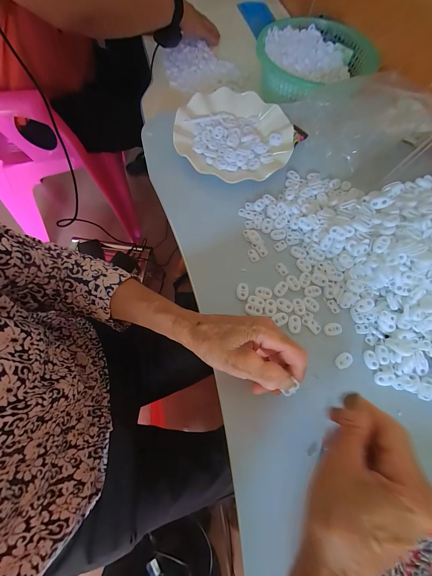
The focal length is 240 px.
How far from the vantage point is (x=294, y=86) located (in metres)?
0.447

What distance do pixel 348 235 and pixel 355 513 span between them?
0.279m

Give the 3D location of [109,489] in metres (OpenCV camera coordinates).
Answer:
(-0.170, 0.322, 0.380)

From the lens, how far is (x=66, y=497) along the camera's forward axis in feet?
0.854

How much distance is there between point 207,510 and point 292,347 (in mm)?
585

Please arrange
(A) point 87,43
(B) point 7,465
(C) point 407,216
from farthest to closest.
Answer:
(A) point 87,43, (C) point 407,216, (B) point 7,465

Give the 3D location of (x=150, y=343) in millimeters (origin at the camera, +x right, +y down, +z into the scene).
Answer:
(-129, 110, 468)

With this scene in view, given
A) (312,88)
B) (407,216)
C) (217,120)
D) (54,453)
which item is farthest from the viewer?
(312,88)

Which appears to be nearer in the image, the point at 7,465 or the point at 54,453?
the point at 7,465

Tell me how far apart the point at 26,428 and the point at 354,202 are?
0.450 metres

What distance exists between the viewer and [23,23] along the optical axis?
492mm

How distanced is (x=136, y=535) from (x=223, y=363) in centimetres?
36.2

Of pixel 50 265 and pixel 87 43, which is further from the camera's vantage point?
pixel 87 43

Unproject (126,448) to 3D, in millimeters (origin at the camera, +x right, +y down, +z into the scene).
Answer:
(-161, 287, 428)

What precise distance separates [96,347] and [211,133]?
1.277 ft

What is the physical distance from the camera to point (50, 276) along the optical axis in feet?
0.901

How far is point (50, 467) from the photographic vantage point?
0.833 feet

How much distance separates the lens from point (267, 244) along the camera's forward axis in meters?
0.334

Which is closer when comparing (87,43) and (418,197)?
(418,197)

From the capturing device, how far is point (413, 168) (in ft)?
1.001

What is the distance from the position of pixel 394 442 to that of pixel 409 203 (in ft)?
0.902

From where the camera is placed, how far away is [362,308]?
0.997 feet

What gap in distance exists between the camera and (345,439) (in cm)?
18.1
